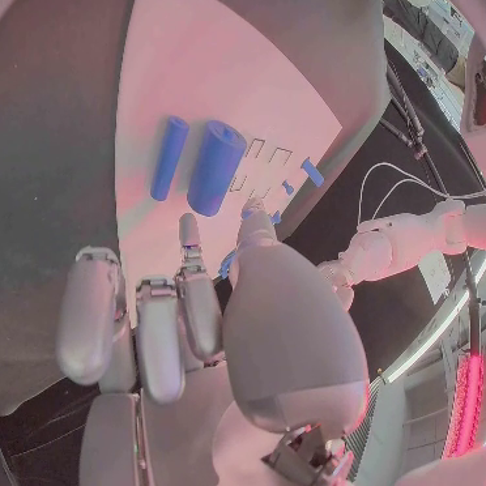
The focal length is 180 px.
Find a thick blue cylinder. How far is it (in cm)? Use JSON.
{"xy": [178, 129], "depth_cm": 9.1}
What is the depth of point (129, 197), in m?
0.117
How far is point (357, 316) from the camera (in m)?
0.926
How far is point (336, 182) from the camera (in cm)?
66.2
